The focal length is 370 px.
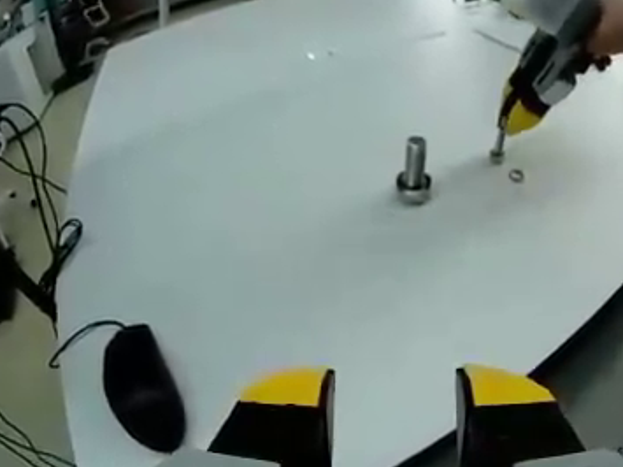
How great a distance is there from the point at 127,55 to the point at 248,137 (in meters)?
0.664

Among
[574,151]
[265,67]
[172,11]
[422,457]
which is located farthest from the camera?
[172,11]

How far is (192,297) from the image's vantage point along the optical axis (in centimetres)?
32.9

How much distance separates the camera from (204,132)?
0.503m

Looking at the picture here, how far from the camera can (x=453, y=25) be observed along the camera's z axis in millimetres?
697

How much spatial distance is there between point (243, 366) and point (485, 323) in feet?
0.641

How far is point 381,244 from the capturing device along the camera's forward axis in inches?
13.20

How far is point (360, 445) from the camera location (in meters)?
0.229

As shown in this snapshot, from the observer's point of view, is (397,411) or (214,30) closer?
(397,411)

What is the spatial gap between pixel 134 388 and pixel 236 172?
266 mm

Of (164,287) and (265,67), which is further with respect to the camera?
(265,67)

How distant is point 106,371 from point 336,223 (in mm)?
254

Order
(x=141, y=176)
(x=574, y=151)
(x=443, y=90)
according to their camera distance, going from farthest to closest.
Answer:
1. (x=443, y=90)
2. (x=141, y=176)
3. (x=574, y=151)

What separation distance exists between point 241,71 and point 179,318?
47.9cm

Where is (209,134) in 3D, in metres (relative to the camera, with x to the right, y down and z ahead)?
(-0.146, -0.134, 0.496)

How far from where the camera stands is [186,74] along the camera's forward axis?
2.165ft

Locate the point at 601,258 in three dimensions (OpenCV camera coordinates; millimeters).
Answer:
(274, 30, 278)

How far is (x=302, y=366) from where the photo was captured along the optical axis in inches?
10.76

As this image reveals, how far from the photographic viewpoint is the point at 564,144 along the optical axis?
15.40 inches

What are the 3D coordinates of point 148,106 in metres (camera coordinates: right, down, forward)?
(-0.302, -0.216, 0.596)

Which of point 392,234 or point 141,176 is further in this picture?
point 141,176

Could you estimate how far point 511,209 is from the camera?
1.104 feet

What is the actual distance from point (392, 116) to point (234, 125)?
0.219m
